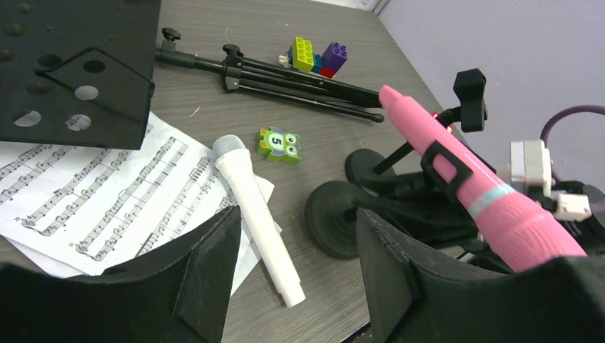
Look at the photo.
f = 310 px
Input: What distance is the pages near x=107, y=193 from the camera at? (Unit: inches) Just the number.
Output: 13.5
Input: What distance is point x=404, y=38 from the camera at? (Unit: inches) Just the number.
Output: 36.3
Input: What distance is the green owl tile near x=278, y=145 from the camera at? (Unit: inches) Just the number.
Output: 18.7
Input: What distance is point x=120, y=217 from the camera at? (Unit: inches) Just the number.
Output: 13.3
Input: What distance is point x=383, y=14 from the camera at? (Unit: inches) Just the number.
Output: 37.9
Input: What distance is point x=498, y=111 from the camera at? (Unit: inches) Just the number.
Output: 30.0
